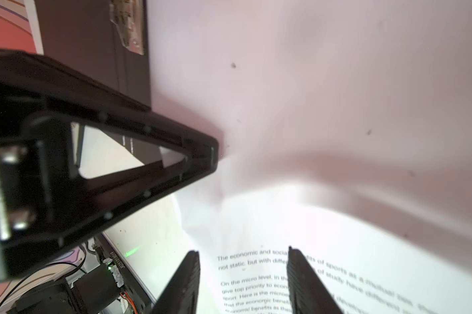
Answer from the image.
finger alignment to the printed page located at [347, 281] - Right by 6 cm / down by 3 cm.
